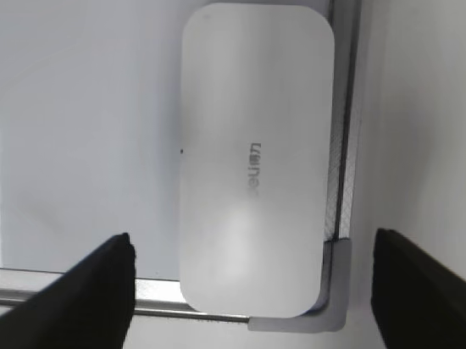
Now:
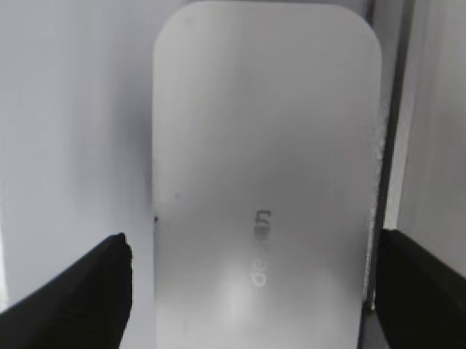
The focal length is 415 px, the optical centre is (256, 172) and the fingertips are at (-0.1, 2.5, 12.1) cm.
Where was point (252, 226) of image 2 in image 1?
[247, 155]
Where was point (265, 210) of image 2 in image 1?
[257, 143]
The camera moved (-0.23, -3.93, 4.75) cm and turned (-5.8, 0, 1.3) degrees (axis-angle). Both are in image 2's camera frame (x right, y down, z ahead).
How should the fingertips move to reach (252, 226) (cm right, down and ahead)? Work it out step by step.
Same point in image 1: (247, 155)
Lens distortion: small
Corrected for the turn = (247, 155) rotated by (5.8, 0, -1.3) degrees = (246, 113)
Shift in y = 113 - 226 = -113 px
Pixels from centre = 113 - 172 = -59 px
Depth = (focal length × move down - pixels from centre × move ahead) / shift = (415 × (-3.93) - (-59) × 4.75) / (-113) = (-1630.95 - (-280.25)) / (-113) = -1350.7 / (-113) = 12.0 cm
Right of the camera = (x - centre x) × depth / focal length = (252 - 256) × 12.0 / 415 = -0.1 cm
Down from the camera = (y - centre y) × depth / focal length = (226 - 172) × 12.0 / 415 = 1.6 cm
From the fingertips = (right, down, depth) - fingertips = (-0.1, 1.6, 12.0) - (-0.1, 2.5, 12.1) = (0.0, -0.9, -0.1) cm
Between the fingers? yes
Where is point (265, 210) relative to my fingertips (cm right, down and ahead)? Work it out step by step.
Same point in image 1: (257, 143)
Lens distortion: small
Corrected for the turn = (257, 143) rotated by (5.8, 0, -1.3) degrees = (256, 100)
Shift in y = 100 - 210 = -110 px
Pixels from centre = 100 - 172 = -72 px
Depth = (focal length × move down - pixels from centre × move ahead) / shift = (415 × (-3.93) - (-72) × 4.75) / (-110) = (-1630.95 - (-342)) / (-110) = -1288.95 / (-110) = 11.7 cm
Right of the camera = (x - centre x) × depth / focal length = (265 - 256) × 11.7 / 415 = 0.3 cm
Down from the camera = (y - centre y) × depth / focal length = (210 - 172) × 11.7 / 415 = 1.1 cm
From the fingertips = (right, down, depth) - fingertips = (0.3, 1.1, 11.7) - (-0.1, 2.5, 12.1) = (0.4, -1.4, -0.4) cm
Between the fingers? maybe
